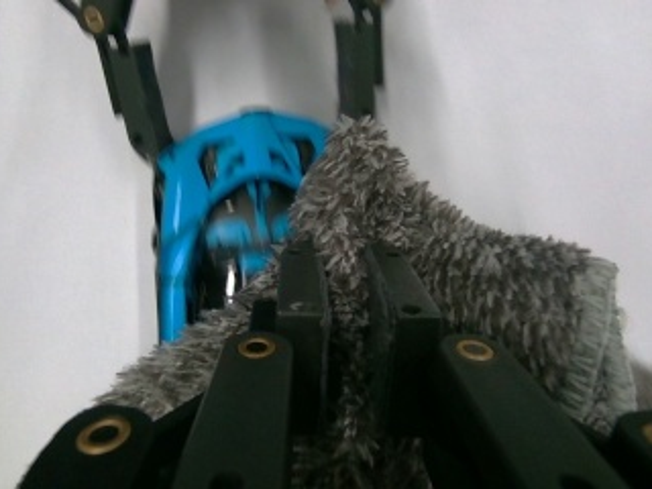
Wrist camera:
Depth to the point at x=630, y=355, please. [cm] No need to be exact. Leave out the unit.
15
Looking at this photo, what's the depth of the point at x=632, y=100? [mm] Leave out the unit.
182
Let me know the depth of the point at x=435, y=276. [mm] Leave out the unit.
97
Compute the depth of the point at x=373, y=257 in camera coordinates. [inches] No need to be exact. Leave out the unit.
4
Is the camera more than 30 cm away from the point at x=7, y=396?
Nope
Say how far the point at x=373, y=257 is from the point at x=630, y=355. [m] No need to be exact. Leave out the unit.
0.11
